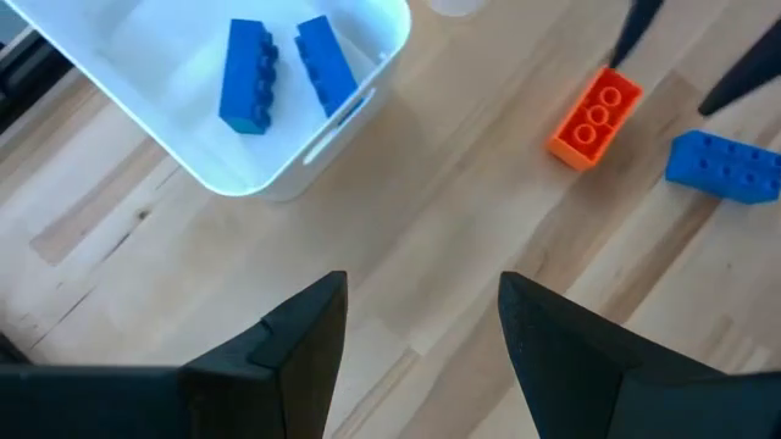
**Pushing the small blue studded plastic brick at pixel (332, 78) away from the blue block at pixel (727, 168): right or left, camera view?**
left

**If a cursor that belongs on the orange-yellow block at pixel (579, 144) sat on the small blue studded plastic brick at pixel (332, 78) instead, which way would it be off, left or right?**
left

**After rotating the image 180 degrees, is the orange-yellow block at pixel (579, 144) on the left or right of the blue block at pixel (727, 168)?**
right

